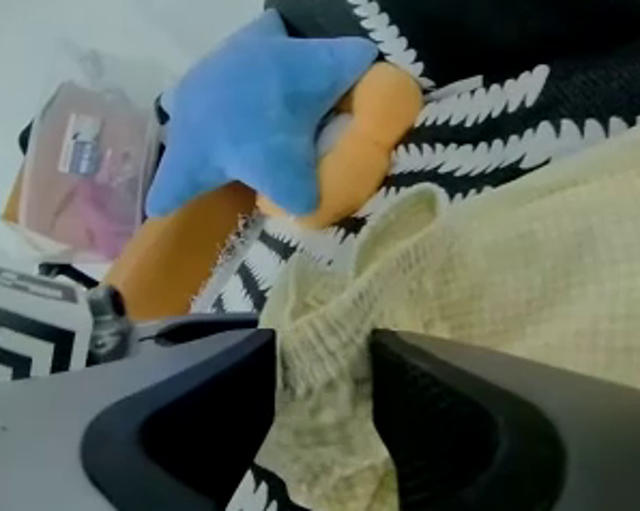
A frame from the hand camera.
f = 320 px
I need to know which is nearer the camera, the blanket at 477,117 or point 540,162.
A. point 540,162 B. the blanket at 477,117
A.

